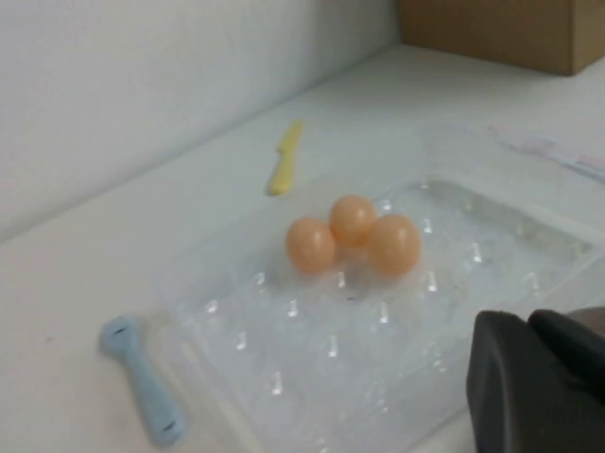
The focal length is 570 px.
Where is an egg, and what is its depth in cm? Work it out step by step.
Location: (354, 216)
Edge pixels: (342, 244), (361, 196)
Size in the image = √((361 - 342)² + (244 - 196)²) = 52 px
Physical size ≈ 4.4 cm
Distance = focal length × physical size / size in the image = 570 × 4.4 / 52 = 48.2 cm
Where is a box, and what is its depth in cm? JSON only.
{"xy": [555, 37], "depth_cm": 67.9}
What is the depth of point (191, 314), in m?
0.489
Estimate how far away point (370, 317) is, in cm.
42.1
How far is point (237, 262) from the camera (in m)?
0.529
